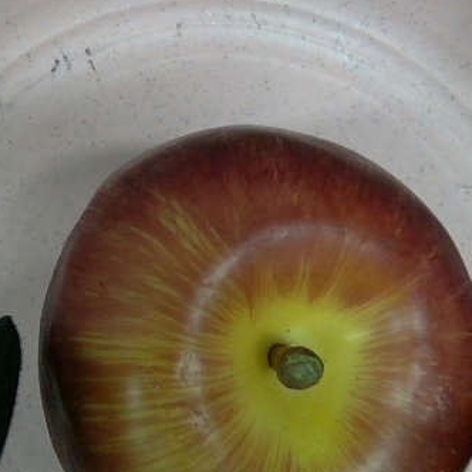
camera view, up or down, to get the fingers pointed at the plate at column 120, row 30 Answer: Up
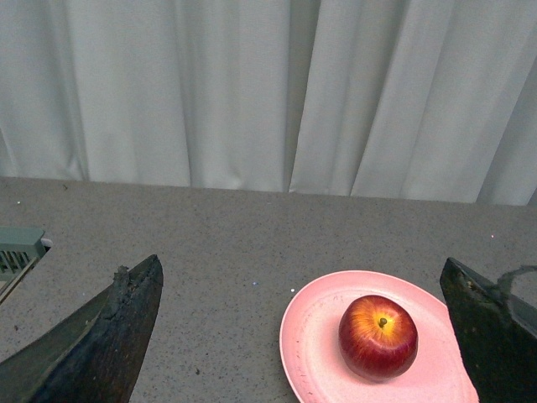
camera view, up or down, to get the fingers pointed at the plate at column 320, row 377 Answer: Down
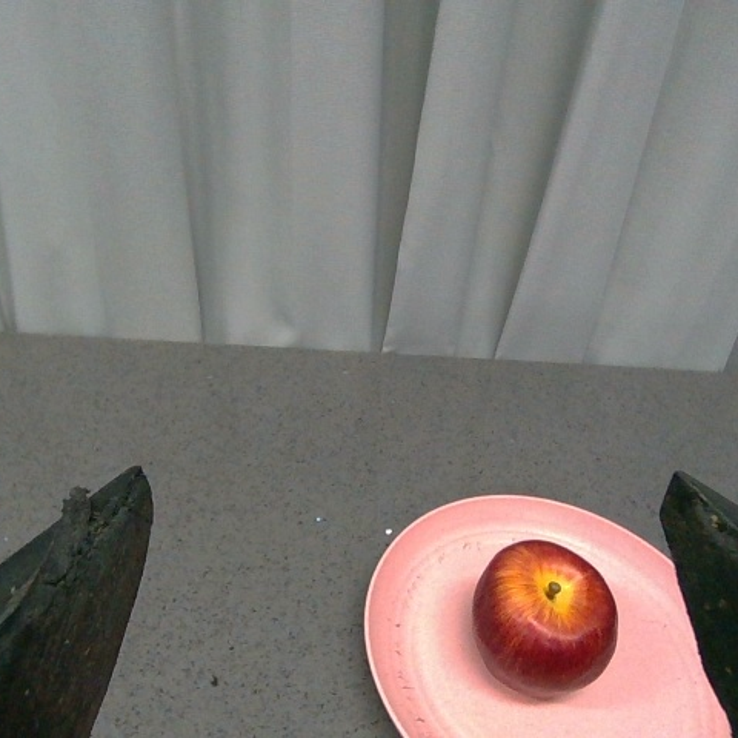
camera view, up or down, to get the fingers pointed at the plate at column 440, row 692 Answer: Down
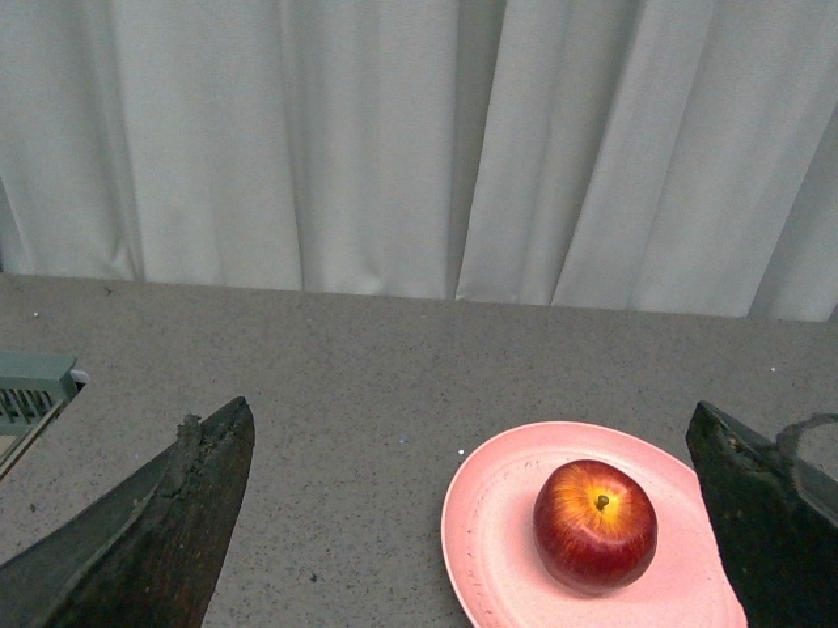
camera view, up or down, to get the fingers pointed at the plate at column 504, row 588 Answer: Down
